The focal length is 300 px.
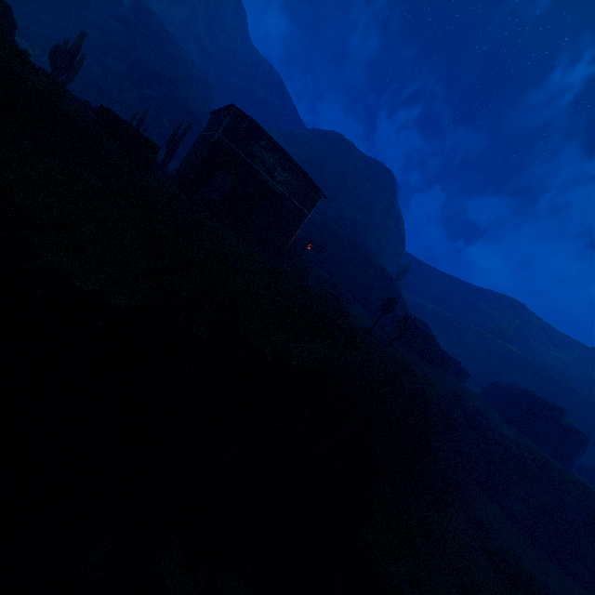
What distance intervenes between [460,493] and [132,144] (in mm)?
28488

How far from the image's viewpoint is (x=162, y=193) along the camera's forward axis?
15.9m

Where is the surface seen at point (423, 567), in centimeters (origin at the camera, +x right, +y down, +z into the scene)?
(495, 1061, 1169)

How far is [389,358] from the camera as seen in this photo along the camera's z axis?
19.9 meters

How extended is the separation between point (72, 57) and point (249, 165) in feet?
44.7

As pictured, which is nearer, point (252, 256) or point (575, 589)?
point (252, 256)

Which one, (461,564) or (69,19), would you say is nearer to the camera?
(461,564)

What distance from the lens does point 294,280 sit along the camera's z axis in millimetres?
20422

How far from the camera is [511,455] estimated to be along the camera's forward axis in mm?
26859

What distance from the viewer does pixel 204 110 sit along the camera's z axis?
4888cm

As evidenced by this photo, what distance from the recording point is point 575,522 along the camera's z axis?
22.6m

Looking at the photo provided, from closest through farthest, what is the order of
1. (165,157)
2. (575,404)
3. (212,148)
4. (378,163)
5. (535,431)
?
1. (212,148)
2. (165,157)
3. (535,431)
4. (575,404)
5. (378,163)

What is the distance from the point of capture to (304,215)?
27000 mm

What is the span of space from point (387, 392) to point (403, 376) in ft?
10.3

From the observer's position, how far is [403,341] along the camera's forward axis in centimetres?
3397

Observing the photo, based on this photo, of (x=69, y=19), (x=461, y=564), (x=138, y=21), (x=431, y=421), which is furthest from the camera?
(x=138, y=21)

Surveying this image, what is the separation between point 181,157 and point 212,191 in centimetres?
1893

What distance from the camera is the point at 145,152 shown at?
1673 cm

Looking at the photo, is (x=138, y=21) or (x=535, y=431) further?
(x=138, y=21)

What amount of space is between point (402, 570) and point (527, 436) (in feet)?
106

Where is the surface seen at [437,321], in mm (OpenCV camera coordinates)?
(33480, 5673, 71188)

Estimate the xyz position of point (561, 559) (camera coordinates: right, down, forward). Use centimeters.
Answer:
(1852, 1839, 2091)

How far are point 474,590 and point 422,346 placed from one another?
22.5m
